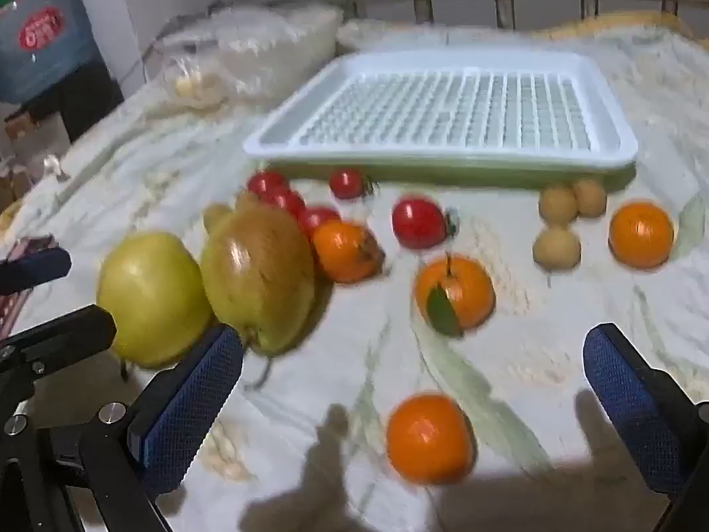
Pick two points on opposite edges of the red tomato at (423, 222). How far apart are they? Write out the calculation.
Real size ≈ 3.0 cm
Endpoints: (423, 197), (423, 248)
Size in the image = 248 - 197 = 51 px
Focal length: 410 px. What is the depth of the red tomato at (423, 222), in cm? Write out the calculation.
Depth = focal length · real size / size in the image = 410 · 3.0 / 51 = 24.1 cm
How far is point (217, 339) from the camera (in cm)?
9.4
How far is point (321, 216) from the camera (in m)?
0.253
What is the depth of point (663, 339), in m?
0.168
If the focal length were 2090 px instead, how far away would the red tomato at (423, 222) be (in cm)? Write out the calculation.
Depth = focal length · real size / size in the image = 2090 · 3.0 / 51 = 122.9 cm
